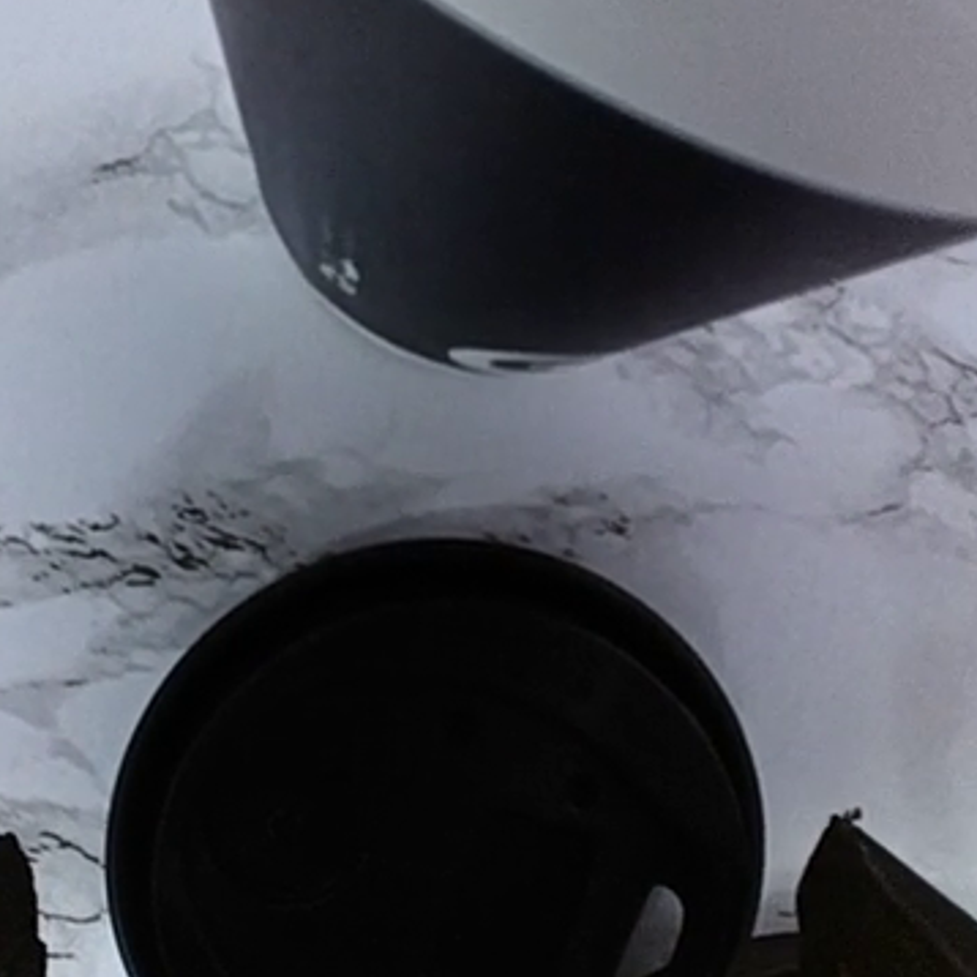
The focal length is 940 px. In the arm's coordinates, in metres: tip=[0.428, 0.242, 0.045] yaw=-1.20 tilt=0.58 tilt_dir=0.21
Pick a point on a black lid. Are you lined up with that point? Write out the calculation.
Black lid: at (435, 828)
Where the gripper would land: (415, 878)
Error right in the image: about 0.003 m
Error up in the image: about 0.007 m
Image right, in the arm's axes = (cos(yaw), sin(yaw)) = (cos(-1.20), sin(-1.20)) = (0.362, -0.932)
Image up, in the arm's axes = (-sin(yaw), cos(yaw)) = (0.932, 0.362)
Move = error right * image right + error up * image up = 0.003 * (0.362, -0.932) + 0.007 * (0.932, 0.362) = (0.008, 0.000) m
Target = tip + move = (0.428, 0.242) + (0.008, 0.000) = (0.436, 0.242) m
Distance to move = sqrt(0.008^2 + 0.000^2) = 0.008 m
Lined up (within 0.02 m)? 0.008 < 0.02, so yes
